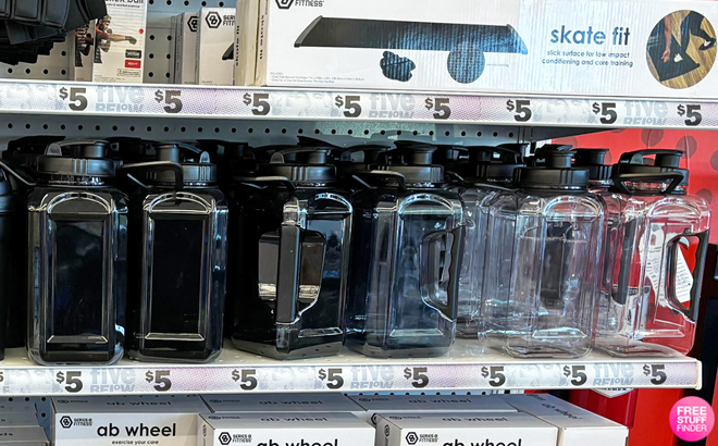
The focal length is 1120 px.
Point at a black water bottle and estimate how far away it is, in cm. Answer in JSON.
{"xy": [177, 258], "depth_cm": 127.2}
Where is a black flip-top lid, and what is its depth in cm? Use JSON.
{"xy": [77, 159], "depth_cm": 123.3}
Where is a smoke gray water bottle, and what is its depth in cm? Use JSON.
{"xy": [77, 258], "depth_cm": 124.4}
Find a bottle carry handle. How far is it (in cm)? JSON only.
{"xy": [291, 270], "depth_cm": 127.8}
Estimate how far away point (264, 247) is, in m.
1.295
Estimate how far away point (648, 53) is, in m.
1.355
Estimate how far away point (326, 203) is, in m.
1.312
